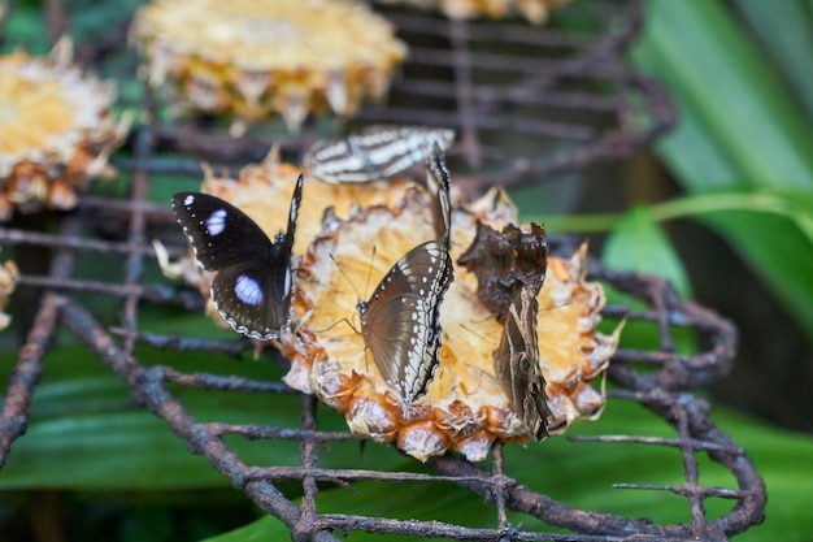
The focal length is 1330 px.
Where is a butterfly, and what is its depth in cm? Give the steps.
Pixel: (412, 300)
Endpoints: (404, 402), (438, 144)
Apparent size = √((438 − 404)² + (402 − 144)²) = 260 px
Real size ≈ 7.8 cm
Depth = focal length × real size / apparent size = 1330 × 7.8 / 260 = 39.9 cm
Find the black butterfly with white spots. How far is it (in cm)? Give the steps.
Pixel: (242, 261)
Endpoints: (199, 193), (282, 332)
Apparent size = √((282 − 199)² + (332 − 193)²) = 162 px
Real size ≈ 5.0 cm
Depth = focal length × real size / apparent size = 1330 × 5.0 / 162 = 41.0 cm
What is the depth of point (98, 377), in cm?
52.5
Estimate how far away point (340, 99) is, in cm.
59.7
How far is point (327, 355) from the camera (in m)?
0.414
